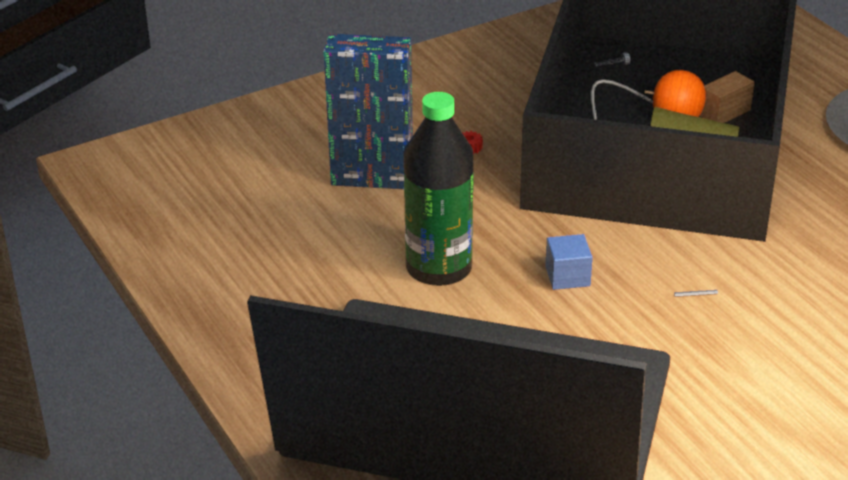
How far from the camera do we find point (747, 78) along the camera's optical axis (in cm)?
186.0

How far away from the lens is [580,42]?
200.2 centimetres

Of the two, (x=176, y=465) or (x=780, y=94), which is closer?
(x=780, y=94)

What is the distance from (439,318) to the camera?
157.1 centimetres

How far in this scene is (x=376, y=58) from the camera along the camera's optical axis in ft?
5.461

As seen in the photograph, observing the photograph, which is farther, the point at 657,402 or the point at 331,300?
the point at 331,300

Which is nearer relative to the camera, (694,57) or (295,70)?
(694,57)

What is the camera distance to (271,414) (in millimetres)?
1396

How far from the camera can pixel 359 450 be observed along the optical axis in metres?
1.399

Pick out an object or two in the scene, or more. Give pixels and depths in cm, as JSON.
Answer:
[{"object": "laptop", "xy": [452, 395], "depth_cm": 130.9}, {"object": "box", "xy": [368, 109], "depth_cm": 170.3}]

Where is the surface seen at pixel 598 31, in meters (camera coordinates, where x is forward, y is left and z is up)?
(2.006, -0.216, 0.258)

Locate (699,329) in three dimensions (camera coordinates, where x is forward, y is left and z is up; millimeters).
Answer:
(1572, -268, -87)

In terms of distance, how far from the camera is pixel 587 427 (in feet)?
4.238

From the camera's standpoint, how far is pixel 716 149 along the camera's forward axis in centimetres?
162.9

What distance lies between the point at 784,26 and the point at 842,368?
1.849ft

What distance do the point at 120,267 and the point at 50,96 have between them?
1323 mm

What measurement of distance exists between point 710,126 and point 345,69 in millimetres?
395

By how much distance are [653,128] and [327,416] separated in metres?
0.486
